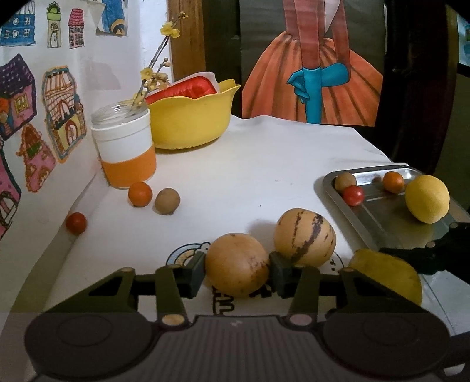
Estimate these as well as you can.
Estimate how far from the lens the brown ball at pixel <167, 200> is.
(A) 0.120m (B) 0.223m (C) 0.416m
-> (B)
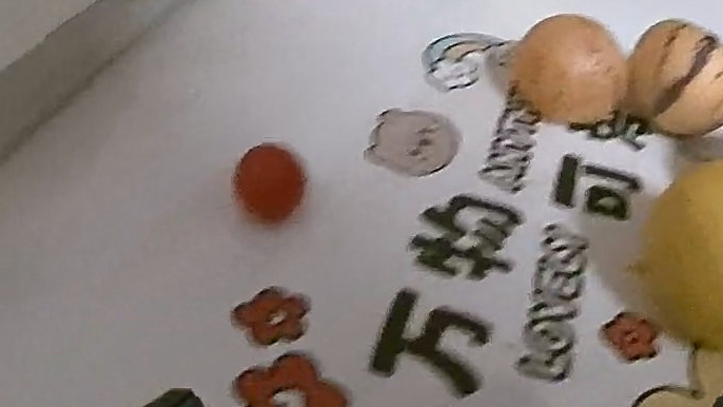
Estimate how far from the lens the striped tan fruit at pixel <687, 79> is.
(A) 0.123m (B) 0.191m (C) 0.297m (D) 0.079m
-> (C)
